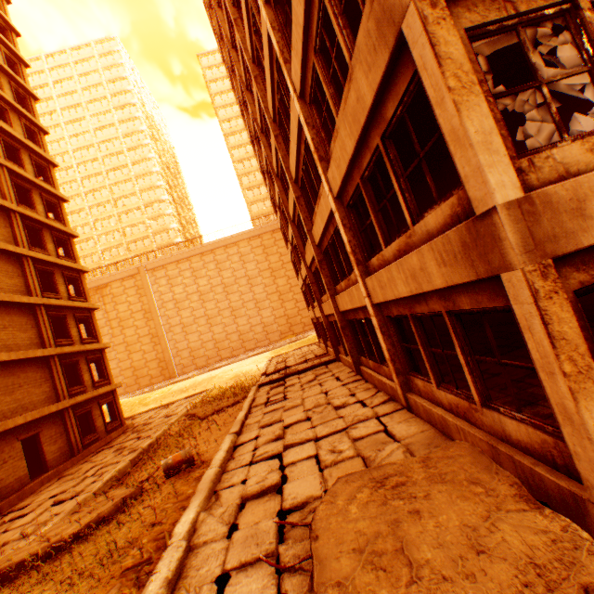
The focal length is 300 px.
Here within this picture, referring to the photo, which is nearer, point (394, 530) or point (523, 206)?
point (523, 206)

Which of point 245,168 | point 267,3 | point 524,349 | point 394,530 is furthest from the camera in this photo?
point 245,168

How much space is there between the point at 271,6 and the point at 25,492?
20792 mm

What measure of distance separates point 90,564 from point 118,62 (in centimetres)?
8277

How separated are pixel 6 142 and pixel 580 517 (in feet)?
99.1

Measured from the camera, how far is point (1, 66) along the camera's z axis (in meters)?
21.1

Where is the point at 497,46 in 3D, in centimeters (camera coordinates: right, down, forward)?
(313, -391, 465)

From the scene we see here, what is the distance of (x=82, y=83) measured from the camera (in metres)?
59.9

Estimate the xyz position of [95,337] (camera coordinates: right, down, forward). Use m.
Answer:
(-14.82, 2.96, 21.80)

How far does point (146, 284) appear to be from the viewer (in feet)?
154

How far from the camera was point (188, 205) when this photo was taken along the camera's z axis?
7694cm

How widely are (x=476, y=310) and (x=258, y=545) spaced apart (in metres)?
4.58

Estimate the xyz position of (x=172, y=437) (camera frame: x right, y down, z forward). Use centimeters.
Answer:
(-622, 701, 1480)

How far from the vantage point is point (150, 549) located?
4.97 metres

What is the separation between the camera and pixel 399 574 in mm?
2748

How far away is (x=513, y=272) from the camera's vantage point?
2.97 metres

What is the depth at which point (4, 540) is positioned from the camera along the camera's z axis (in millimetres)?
9070

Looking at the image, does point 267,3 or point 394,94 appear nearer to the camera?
point 394,94

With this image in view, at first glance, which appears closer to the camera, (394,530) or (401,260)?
(394,530)

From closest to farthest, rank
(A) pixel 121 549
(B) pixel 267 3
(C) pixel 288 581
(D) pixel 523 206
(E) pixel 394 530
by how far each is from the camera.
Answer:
1. (D) pixel 523 206
2. (E) pixel 394 530
3. (C) pixel 288 581
4. (A) pixel 121 549
5. (B) pixel 267 3

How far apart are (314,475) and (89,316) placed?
22529 mm

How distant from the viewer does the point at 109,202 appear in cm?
5778

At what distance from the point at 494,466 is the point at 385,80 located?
5307 mm
